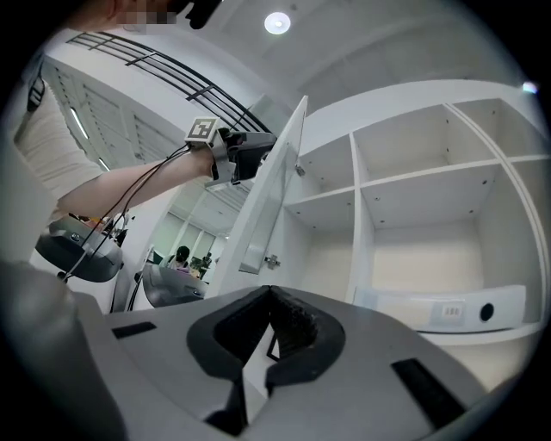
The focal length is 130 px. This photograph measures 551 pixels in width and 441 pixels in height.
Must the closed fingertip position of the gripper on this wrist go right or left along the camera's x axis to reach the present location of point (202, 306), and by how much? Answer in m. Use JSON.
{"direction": "left", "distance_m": 0.036}

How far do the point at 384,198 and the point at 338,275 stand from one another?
1.022 feet

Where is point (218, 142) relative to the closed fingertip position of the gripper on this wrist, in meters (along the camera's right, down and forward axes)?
(-0.102, -0.208, 0.115)

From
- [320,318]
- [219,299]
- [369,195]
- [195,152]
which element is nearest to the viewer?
[320,318]

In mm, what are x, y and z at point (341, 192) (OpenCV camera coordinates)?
(188, -81, 337)

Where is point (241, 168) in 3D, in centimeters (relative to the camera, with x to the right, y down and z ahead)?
(-7.5, -12.2, 28.3)

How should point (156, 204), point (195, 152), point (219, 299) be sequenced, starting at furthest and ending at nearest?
point (156, 204) > point (195, 152) > point (219, 299)

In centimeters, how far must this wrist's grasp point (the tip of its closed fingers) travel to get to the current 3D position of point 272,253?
33.5

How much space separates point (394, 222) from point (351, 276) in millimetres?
310

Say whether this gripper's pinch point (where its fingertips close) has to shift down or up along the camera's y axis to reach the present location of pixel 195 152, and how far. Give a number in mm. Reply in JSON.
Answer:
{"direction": "up", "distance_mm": 203}

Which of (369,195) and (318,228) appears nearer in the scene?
(369,195)

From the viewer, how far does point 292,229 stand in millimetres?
522

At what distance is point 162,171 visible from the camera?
21.9 centimetres

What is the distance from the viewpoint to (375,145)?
0.420 metres

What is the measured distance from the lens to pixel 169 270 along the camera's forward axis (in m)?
0.727

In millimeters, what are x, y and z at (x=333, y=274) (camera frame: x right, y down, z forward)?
(230, 205, 459)

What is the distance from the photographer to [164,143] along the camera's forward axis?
165.3cm

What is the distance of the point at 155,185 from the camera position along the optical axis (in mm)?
224

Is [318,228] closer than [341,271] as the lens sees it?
No

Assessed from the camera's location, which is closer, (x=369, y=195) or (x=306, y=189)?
(x=369, y=195)

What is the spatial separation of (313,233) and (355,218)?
357 millimetres

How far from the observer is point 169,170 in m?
0.224

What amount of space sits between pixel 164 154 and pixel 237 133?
285.9cm

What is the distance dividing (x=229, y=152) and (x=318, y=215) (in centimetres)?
37.2

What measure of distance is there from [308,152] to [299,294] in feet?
2.117

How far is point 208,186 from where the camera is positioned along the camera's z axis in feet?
0.814

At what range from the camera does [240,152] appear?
0.263 metres
